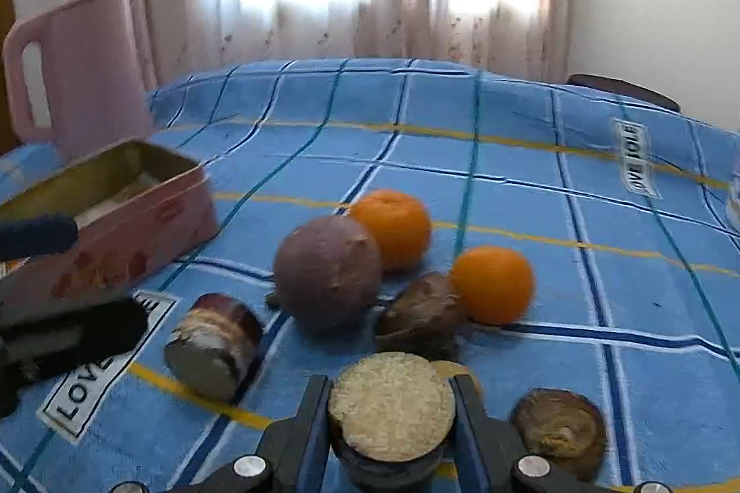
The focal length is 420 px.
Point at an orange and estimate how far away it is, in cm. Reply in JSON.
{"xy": [492, 282], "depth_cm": 17.2}
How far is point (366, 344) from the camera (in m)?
0.178
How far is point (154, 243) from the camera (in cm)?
21.5
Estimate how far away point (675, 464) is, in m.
0.117
